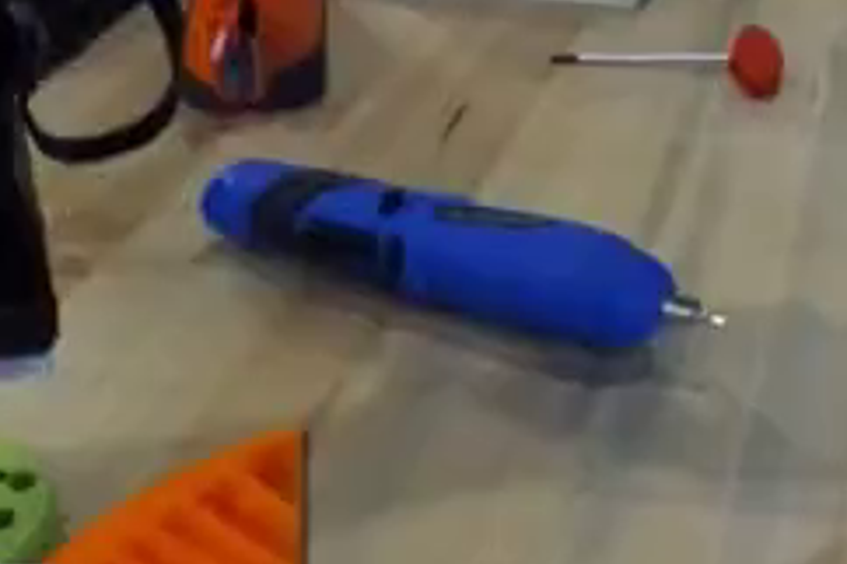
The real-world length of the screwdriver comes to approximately 8.1 inches.
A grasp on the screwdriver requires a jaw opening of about 1.8 inches.
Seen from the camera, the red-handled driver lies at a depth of 28.8 inches.
